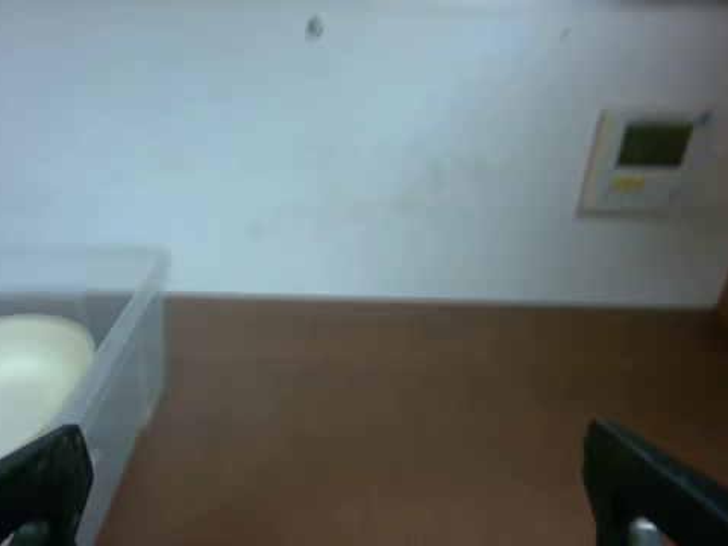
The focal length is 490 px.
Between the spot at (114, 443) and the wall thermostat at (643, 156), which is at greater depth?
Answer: the wall thermostat at (643, 156)
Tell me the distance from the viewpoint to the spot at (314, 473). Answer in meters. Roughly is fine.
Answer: around 0.40m
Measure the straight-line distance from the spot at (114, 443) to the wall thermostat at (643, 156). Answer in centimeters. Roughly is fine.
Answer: around 65cm
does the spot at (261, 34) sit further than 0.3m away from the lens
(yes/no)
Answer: yes
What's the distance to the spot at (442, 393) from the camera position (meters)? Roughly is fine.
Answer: around 0.51m
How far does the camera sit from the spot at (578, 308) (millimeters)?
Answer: around 704mm
